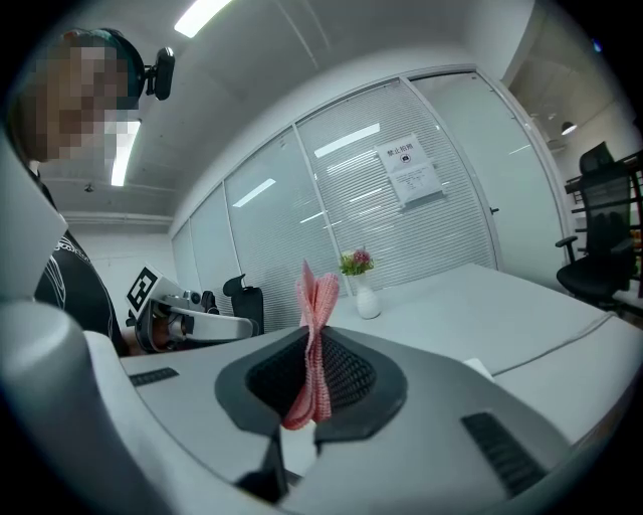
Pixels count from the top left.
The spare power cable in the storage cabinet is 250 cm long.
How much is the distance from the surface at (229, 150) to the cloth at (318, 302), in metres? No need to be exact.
2.5 m.
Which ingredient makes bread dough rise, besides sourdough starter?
yeast
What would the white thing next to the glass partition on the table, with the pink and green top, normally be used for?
It's a vase, normally used to hold flowers.
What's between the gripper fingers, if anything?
a red and white cloth
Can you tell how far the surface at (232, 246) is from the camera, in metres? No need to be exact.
1.7 m.
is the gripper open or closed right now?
closed, on something thin
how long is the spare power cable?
250 cm
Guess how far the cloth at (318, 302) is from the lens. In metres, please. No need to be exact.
0.1 m.
